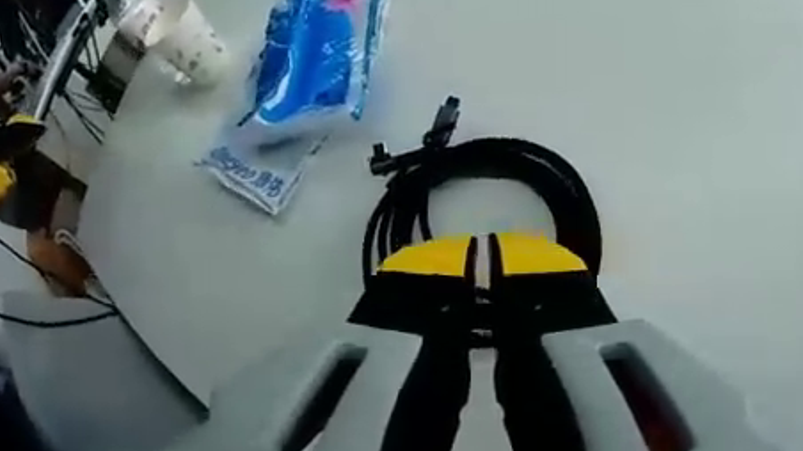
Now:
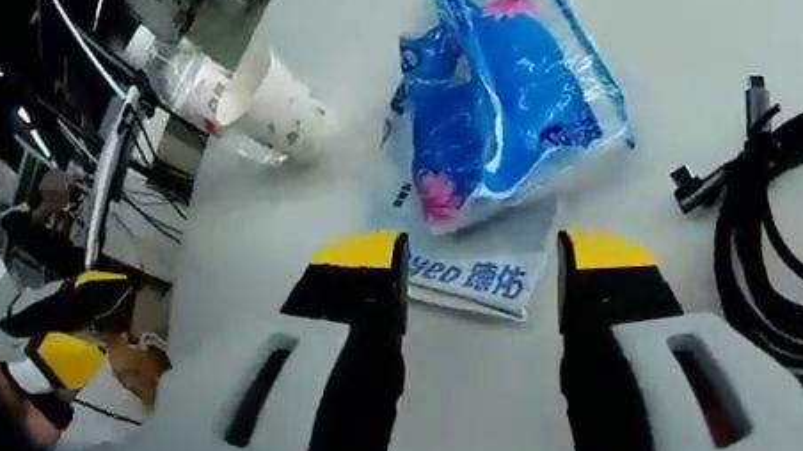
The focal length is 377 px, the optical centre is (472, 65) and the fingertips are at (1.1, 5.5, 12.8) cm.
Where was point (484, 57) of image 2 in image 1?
[301, 37]
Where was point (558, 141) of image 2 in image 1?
[320, 103]
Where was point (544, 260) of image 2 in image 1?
[293, 177]
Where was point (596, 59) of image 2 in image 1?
[366, 55]
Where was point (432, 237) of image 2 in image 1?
[244, 148]
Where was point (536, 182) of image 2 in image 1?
[292, 125]
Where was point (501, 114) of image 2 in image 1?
[291, 76]
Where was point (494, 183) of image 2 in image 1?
[268, 117]
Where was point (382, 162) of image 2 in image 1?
[244, 94]
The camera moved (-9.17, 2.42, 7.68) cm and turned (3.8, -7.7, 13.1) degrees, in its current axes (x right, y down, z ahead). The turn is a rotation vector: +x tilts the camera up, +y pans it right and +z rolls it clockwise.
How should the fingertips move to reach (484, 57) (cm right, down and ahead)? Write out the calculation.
Same point in image 1: (301, 37)
Lens distortion: too large to triangulate
Depth by eye ≈ 18.3 cm
Right of the camera = (x - centre x) · depth / focal length = (484 - 472) · 18.3 / 377 = 0.6 cm
Down from the camera = (y - centre y) · depth / focal length = (57 - 65) · 18.3 / 377 = -0.4 cm
From the fingertips = (right, down, depth) - fingertips = (0.6, -0.4, 18.3) - (1.1, 5.5, 12.8) = (-0.5, -5.9, 5.5) cm
Between the fingers? no
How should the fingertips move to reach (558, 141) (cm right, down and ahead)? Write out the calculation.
Same point in image 1: (320, 103)
Lens distortion: too large to triangulate
Depth by eye ≈ 15.2 cm
Right of the camera ≈ 3.6 cm
Down from the camera ≈ 3.2 cm
From the fingertips = (right, down, depth) - fingertips = (3.6, 3.2, 15.2) - (1.1, 5.5, 12.8) = (2.5, -2.3, 2.4) cm
Between the fingers? no
